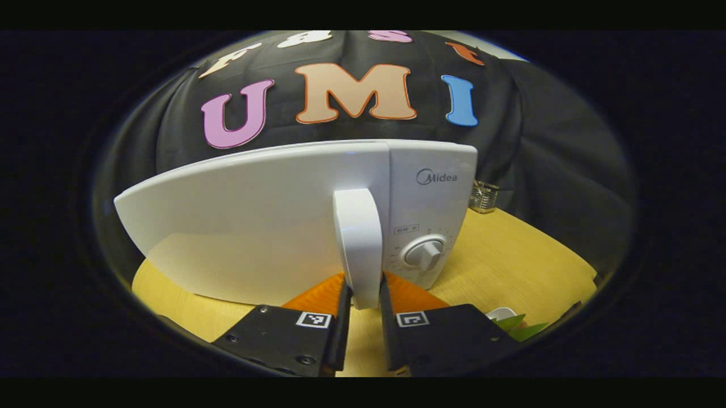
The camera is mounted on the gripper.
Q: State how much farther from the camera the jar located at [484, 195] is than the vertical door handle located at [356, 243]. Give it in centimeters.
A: 35.5 cm
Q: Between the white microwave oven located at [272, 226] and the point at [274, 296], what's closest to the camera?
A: The white microwave oven located at [272, 226]
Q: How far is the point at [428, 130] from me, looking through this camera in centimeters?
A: 50.5 cm
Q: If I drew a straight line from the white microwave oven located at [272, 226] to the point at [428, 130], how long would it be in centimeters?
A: 56.2 cm
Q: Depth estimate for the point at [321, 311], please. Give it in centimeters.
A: 8.6 cm
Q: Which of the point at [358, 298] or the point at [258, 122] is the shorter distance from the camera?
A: The point at [358, 298]
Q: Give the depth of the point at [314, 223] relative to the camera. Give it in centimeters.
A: 11.9 cm
